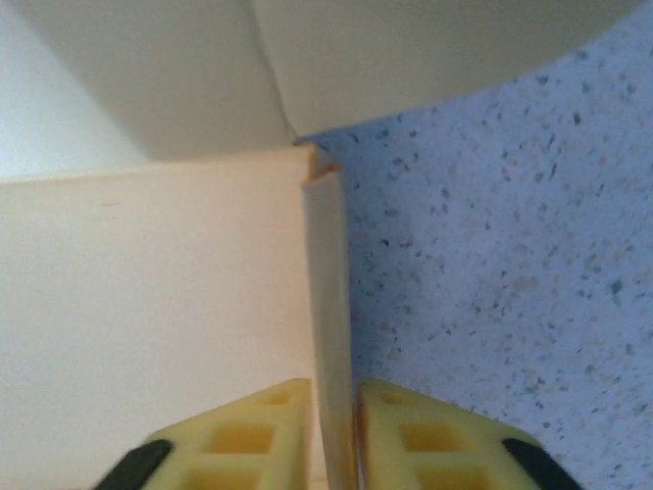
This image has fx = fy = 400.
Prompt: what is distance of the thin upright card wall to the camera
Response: 112 mm.

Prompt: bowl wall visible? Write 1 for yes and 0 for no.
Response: 0

